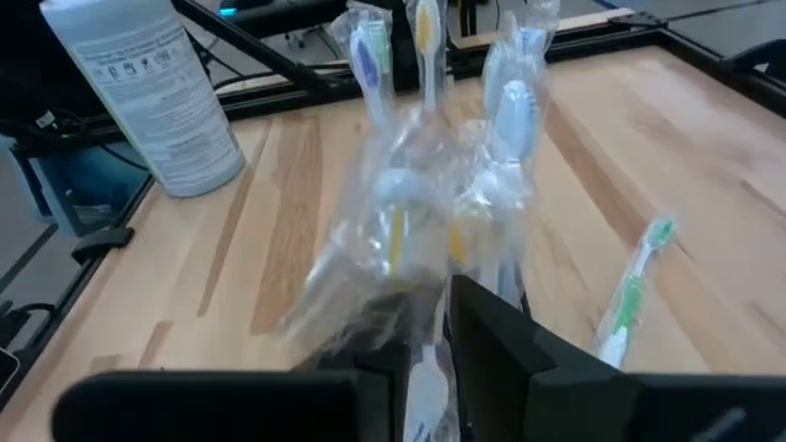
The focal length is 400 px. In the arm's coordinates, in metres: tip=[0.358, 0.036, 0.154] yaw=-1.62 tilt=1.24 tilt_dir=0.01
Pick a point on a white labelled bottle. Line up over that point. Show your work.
White labelled bottle: at (155, 91)
Spot straight below the gripper: below the image
Offset right in the image ≈ -0.260 m
Offset up in the image ≈ 0.318 m
Image right, in the arm's axes = (cos(yaw), sin(yaw)) = (cos(-1.62), sin(-1.62)) = (-0.049, -0.999)
Image up, in the arm's axes = (-sin(yaw), cos(yaw)) = (0.999, -0.049)
Move = offset right × image right + offset up × image up = -0.260 × (-0.049, -0.999) + 0.318 × (0.999, -0.049) = (0.330, 0.244) m
New position = tip + move = (0.358, 0.036) + (0.330, 0.244) = (0.688, 0.280) m
Length of the move = √(0.330² + 0.244²) = 0.410 m
Already lined up (within 0.02 m)? 0.410 ≥ 0.02, so no
